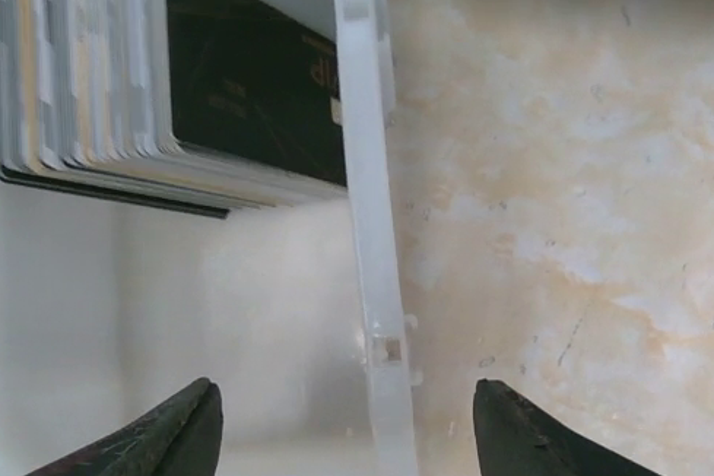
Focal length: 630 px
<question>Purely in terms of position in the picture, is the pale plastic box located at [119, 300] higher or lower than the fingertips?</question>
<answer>higher</answer>
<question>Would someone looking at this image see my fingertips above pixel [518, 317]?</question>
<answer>no</answer>
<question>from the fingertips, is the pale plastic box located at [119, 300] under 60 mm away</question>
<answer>no</answer>
